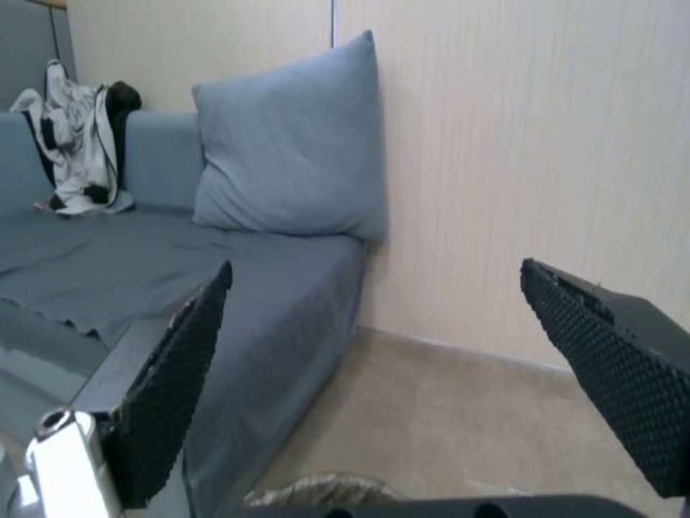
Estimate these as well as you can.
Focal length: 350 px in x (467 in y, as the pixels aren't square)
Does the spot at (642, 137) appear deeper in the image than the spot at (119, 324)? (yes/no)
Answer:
yes
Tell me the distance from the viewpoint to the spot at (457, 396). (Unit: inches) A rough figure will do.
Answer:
approx. 39 inches
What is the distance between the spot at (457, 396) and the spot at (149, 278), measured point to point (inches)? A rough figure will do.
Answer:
approx. 33 inches
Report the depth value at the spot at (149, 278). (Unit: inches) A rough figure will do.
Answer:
approx. 31 inches
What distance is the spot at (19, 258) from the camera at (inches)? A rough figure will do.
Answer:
approx. 35 inches
